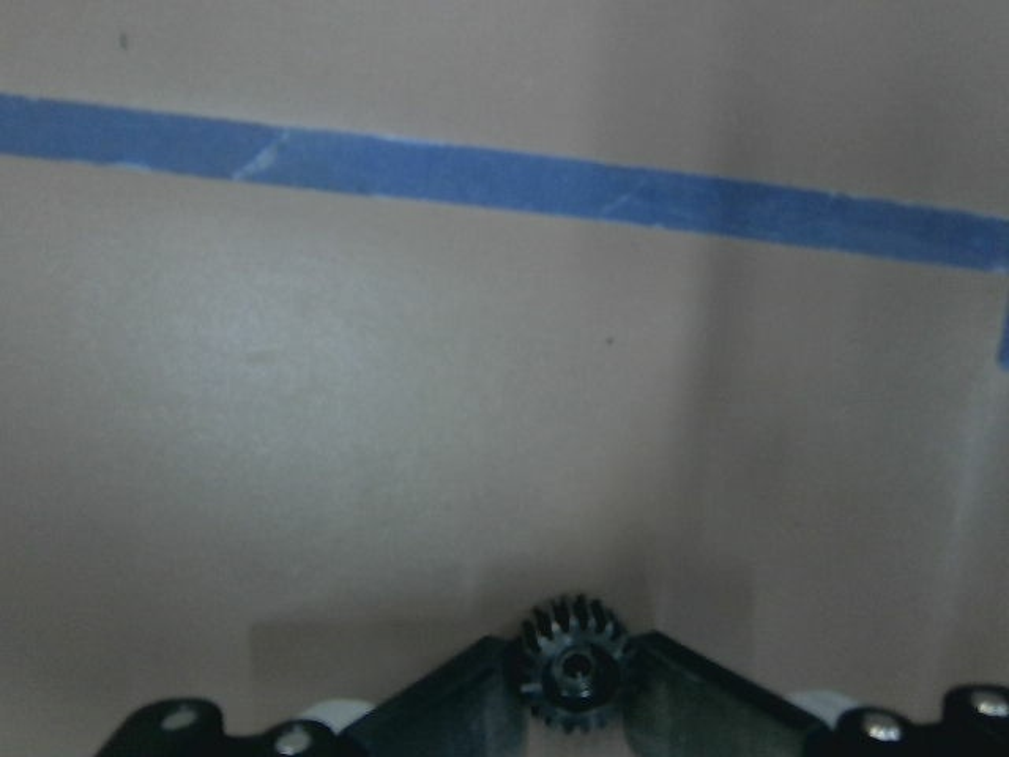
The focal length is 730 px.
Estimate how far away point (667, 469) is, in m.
0.135
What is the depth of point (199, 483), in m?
0.132
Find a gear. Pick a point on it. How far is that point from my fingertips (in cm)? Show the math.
Where the fingertips would meet: pixel (565, 643), depth ~ 16.0 cm
Gear: pixel (576, 655), depth ~ 13.3 cm
Ahead = object depth - fingertip depth = 13.3 - 16.0 = -2.7 cm
Right of the fingertips ~ 0.0 cm
Down from the fingertips ~ -0.8 cm
Distance = sqrt(ahead**2 + right**2 + down**2) = sqrt((-2.7)**2 + 0.0**2 + (-0.8)**2) = 2.8 cm
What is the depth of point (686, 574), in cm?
13.8
